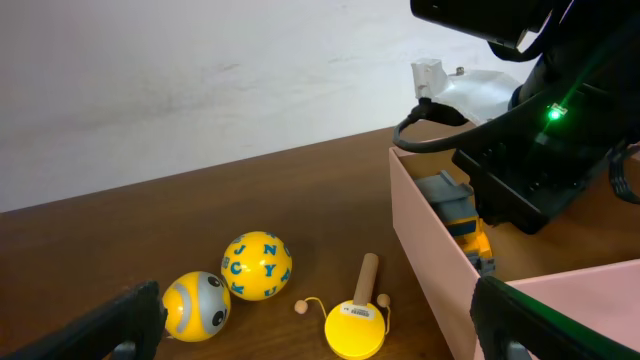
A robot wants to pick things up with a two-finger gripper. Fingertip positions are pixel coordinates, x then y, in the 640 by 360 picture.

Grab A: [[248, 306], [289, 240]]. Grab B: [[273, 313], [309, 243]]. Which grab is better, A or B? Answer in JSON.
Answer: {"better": "A", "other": "misses"}

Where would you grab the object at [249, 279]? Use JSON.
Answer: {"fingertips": [[216, 269], [298, 273]]}

